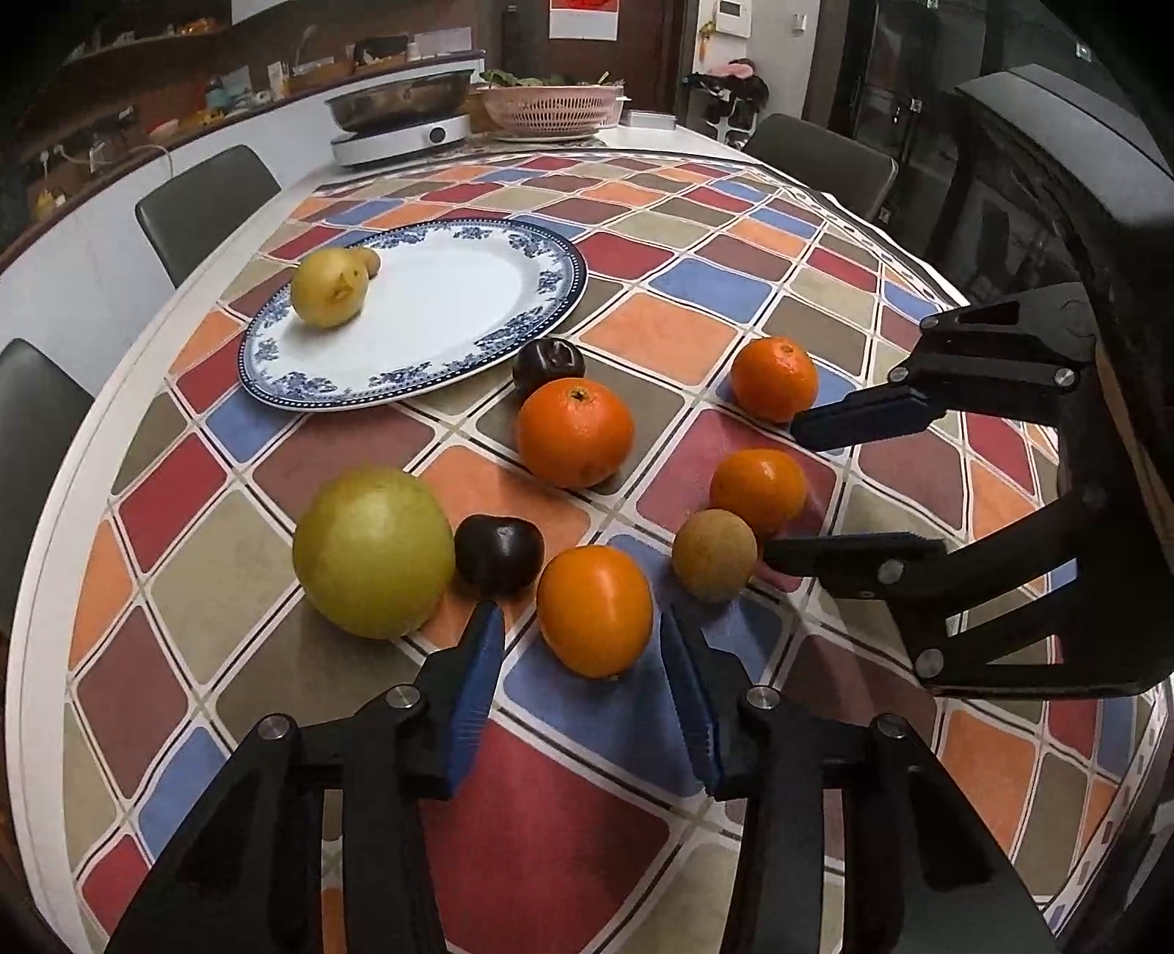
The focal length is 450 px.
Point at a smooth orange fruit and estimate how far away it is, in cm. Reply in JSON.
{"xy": [593, 597], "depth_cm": 11.3}
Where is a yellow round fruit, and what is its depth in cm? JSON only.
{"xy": [373, 541], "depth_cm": 10.2}
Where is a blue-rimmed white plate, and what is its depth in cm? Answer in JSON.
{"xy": [458, 293], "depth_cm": 24.1}
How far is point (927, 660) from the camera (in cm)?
7.7
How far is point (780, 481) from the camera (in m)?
0.138
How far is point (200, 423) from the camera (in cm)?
18.5
